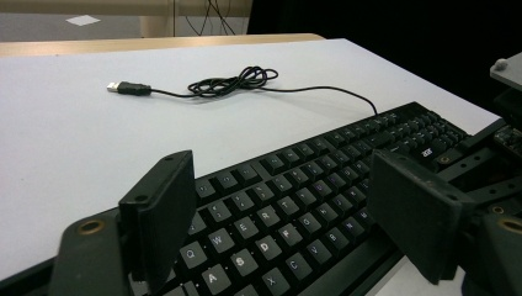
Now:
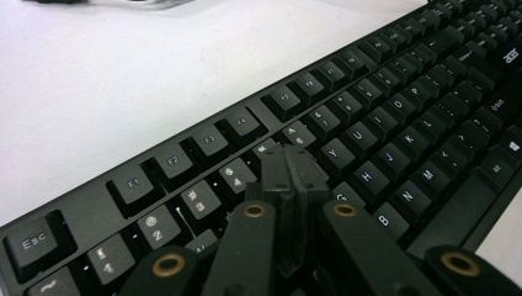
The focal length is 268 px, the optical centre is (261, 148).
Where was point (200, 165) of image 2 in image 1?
[219, 193]
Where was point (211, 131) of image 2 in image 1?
[227, 174]
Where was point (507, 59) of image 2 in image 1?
[424, 154]
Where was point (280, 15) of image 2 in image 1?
[274, 114]
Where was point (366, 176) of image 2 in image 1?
[323, 211]
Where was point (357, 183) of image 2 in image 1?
[317, 214]
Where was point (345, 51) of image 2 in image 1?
[315, 139]
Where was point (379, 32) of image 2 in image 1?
[339, 130]
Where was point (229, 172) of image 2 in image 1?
[237, 198]
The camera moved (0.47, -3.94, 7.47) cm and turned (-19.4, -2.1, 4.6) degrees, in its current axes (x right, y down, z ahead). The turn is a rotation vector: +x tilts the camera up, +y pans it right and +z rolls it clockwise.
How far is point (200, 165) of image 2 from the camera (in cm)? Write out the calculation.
Same point in image 1: (219, 193)
Lens distortion: small
Corrected for the turn = (219, 193) rotated by (19.4, 2.1, -4.6) degrees = (229, 104)
Parallax in y = 104 - 165 = -61 px
Pixels from centre = 104 - 148 = -44 px
Depth = (focal length * move down - pixels from centre * move ahead) / parallax = (268 * (-3.94) - (-44) * 7.47) / (-61) = (-1055.92 - (-328.68)) / (-61) = -727.24 / (-61) = 11.9 cm
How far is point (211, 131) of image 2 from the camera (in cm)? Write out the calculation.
Same point in image 1: (227, 174)
Lens distortion: small
Corrected for the turn = (227, 174) rotated by (19.4, 2.1, -4.6) degrees = (235, 84)
Parallax in y = 84 - 131 = -47 px
Pixels from centre = 84 - 148 = -64 px
Depth = (focal length * move down - pixels from centre * move ahead) / parallax = (268 * (-3.94) - (-64) * 7.47) / (-47) = (-1055.92 - (-478.08)) / (-47) = -577.84 / (-47) = 12.3 cm
